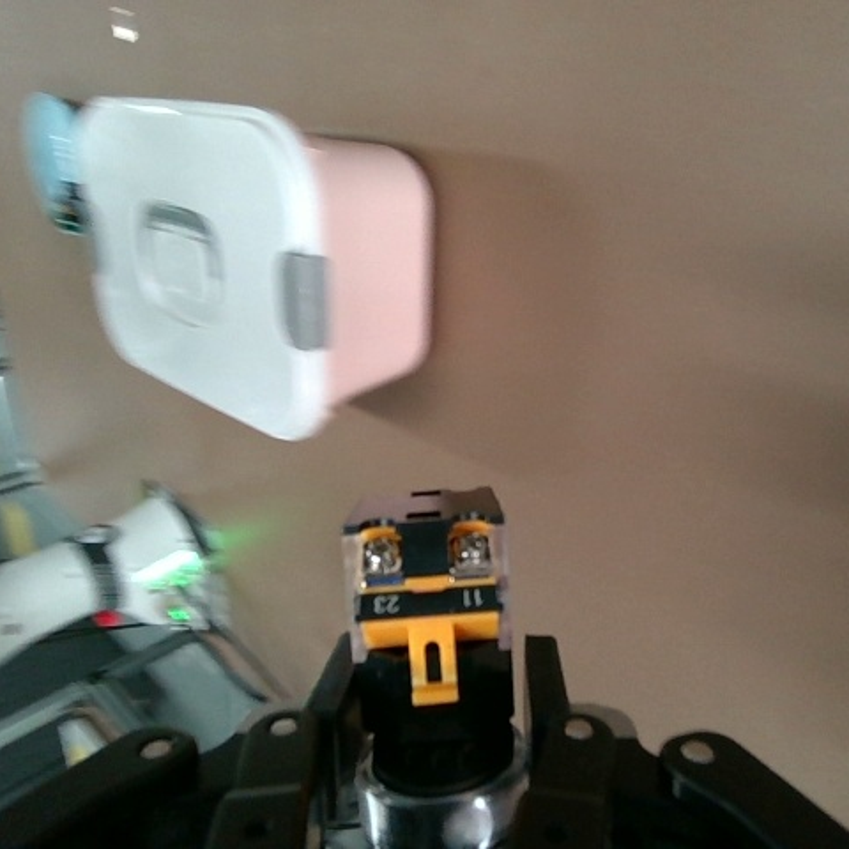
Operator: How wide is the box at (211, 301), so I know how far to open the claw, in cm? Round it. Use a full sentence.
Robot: The width across the box at (211, 301) works out to 23 centimetres.
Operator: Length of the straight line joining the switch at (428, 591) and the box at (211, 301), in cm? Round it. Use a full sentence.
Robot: The distance of the switch at (428, 591) from the box at (211, 301) is about 47 centimetres.
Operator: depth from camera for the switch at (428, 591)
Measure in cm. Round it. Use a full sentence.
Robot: The distance from the camera to the switch at (428, 591) is 13 centimetres.
